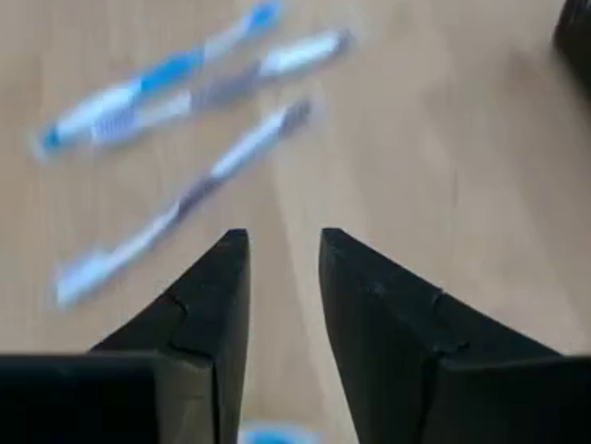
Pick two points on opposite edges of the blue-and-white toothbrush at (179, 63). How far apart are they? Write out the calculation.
Actual size ≈ 19.8 cm
Edges: (33, 149), (279, 5)
Apparent size = √((279 - 33)² + (149 - 5)²) = 285 px
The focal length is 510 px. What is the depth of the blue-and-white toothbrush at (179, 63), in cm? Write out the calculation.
Distance from the camera = focal length · actual size / apparent size = 510 · 19.8 / 285 = 35.4 cm
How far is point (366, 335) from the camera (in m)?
0.077
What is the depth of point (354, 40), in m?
0.356
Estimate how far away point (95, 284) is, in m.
0.274
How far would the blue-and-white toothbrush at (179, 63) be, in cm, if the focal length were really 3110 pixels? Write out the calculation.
Distance from the camera = focal length · actual size / apparent size = 3110 · 19.8 / 285 = 216.1 cm
